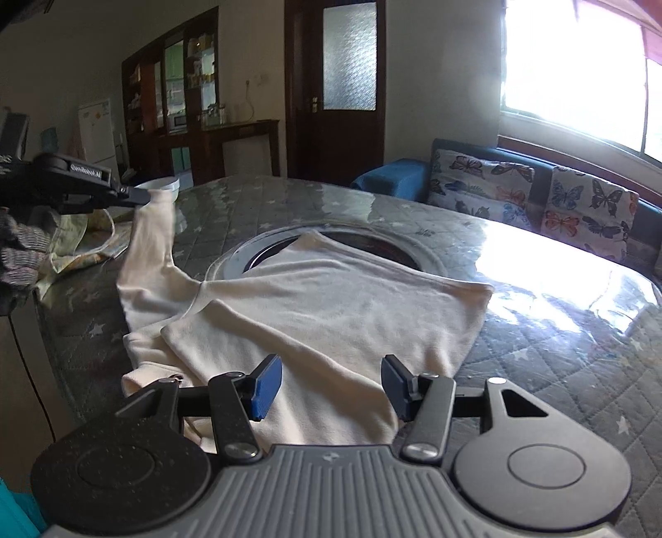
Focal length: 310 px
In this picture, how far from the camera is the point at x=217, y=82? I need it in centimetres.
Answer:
approximately 238.0 cm
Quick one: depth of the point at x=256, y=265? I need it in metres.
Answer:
approximately 0.412 m
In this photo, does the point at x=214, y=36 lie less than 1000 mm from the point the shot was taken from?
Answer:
no
